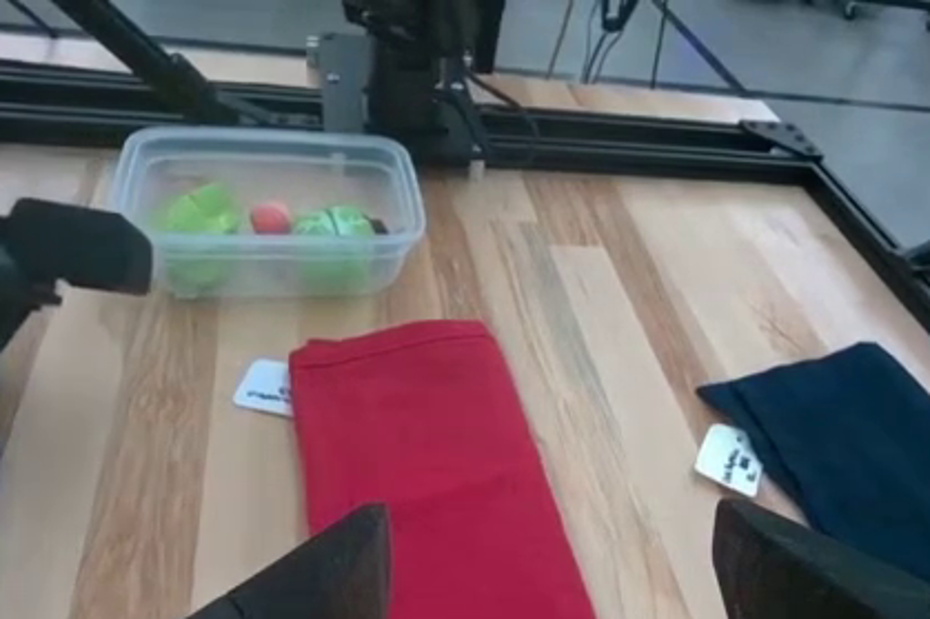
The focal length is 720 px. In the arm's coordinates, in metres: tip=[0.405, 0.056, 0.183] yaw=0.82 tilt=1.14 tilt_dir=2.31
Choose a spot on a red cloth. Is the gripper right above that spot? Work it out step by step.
Red cloth: at (438, 511)
Where the gripper would land: below the picture
Gap right in the picture ≈ 0.000 m
Gap up in the picture ≈ 0.136 m
Picture right, in the arm's axes = (cos(yaw), sin(yaw)) = (cos(0.82), sin(0.82)) = (0.682, 0.731)
Picture up, in the arm's axes = (-sin(yaw), cos(yaw)) = (-0.731, 0.682)
Move = gap right * picture right + gap up * picture up = 0.000 * (0.682, 0.731) + 0.136 * (-0.731, 0.682) = (-0.099, 0.093) m
Goal = tip + move = (0.405, 0.056) + (-0.099, 0.093) = (0.306, 0.149) m
Distance to move = sqrt((-0.099)^2 + 0.093^2) = 0.136 m
Lined up (within 0.02 m)? 0.136 >= 0.02, so no
